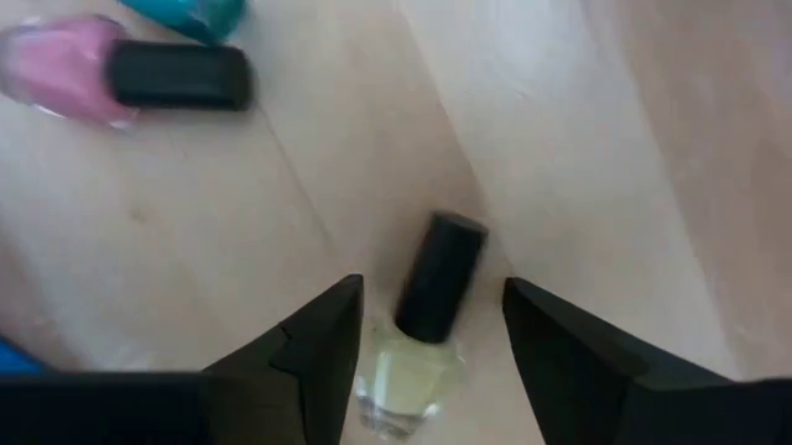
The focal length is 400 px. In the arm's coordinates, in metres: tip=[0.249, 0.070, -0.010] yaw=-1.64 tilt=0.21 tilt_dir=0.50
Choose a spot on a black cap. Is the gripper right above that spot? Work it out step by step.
Black cap: pixel (421, 328)
Where the gripper would land: (433, 291)
Error right in the picture ≈ -0.004 m
Error up in the picture ≈ -0.006 m
Picture right, in the arm's axes = (cos(yaw), sin(yaw)) = (cos(-1.64), sin(-1.64)) = (-0.069, -0.998)
Picture up, in the arm's axes = (-sin(yaw), cos(yaw)) = (0.998, -0.069)
Move = error right * picture right + error up * picture up = -0.004 * (-0.069, -0.998) + (-0.006) * (0.998, -0.069) = (-0.006, 0.004) m
Goal = tip + move = (0.249, 0.070) + (-0.006, 0.004) = (0.243, 0.074) m
Length of the move = sqrt((-0.006)^2 + 0.004^2) = 0.007 m
Lined up (within 0.02 m)? 0.007 < 0.02, so yes
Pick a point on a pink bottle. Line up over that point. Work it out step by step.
Pink bottle: pixel (62, 68)
Where the gripper would land: (433, 291)
Error right in the picture ≈ -0.090 m
Error up in the picture ≈ 0.058 m
Picture right, in the arm's axes = (cos(yaw), sin(yaw)) = (cos(-1.64), sin(-1.64)) = (-0.069, -0.998)
Picture up, in the arm's axes = (-sin(yaw), cos(yaw)) = (0.998, -0.069)
Move = error right * picture right + error up * picture up = -0.090 * (-0.069, -0.998) + 0.058 * (0.998, -0.069) = (0.064, 0.086) m
Goal = tip + move = (0.249, 0.070) + (0.064, 0.086) = (0.313, 0.156) m
Length of the move = sqrt(0.064^2 + 0.086^2) = 0.107 m
Lined up already (within 0.02 m)? 0.107 >= 0.02, so no
